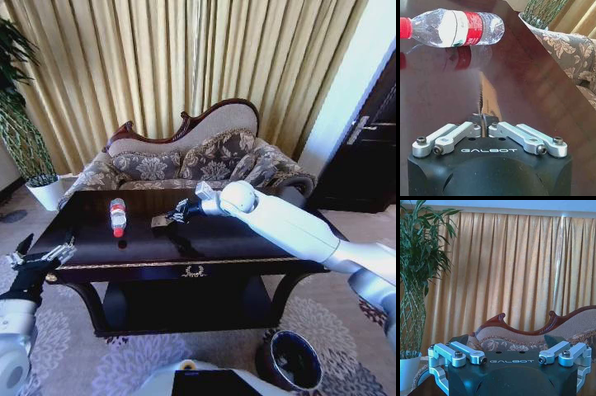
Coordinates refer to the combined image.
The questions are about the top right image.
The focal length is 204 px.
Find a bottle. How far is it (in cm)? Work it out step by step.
Location: (449, 28)
Edge pixels: (449, 10), (449, 47)
Size in the image = 47 - 10 = 37 px
True size ~ 6.2 cm
Distance from the camera = focal length * true size / size in the image = 204 * 6.2 / 37 = 34.2 cm
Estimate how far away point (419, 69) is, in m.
0.315
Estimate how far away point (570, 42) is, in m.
1.220
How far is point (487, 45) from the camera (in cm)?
43.1
